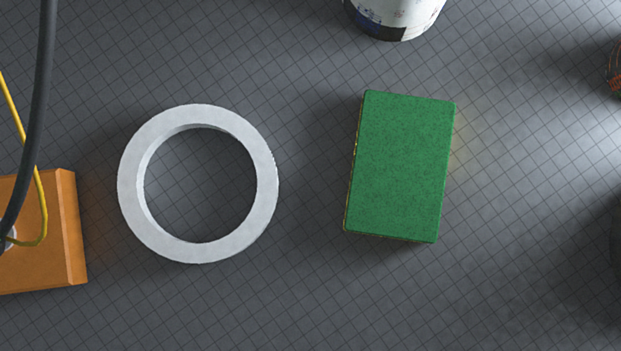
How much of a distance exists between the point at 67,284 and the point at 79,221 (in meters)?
0.054

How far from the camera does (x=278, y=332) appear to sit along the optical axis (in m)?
0.643

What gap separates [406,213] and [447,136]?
0.054 metres

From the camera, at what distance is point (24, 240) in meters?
0.605

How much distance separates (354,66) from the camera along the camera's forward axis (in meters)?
0.653

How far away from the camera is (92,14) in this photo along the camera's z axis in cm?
65.7

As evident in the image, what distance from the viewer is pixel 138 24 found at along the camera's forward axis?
0.656 metres

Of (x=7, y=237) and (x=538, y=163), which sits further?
(x=538, y=163)

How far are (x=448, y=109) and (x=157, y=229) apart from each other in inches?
7.73

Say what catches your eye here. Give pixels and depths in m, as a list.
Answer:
- sponge (399, 167): 0.618 m

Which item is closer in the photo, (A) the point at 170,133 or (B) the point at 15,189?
(B) the point at 15,189

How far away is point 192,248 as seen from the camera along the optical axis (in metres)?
0.623

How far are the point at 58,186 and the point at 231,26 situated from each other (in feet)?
0.502

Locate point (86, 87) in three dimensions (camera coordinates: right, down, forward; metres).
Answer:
(-0.147, -0.058, 0.654)

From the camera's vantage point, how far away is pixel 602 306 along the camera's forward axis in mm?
642

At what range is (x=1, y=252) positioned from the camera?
57.0 cm

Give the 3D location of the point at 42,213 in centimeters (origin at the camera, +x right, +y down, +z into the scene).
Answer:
(-14.9, 2.1, 55.3)

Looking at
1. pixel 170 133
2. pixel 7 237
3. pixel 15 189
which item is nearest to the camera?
pixel 15 189
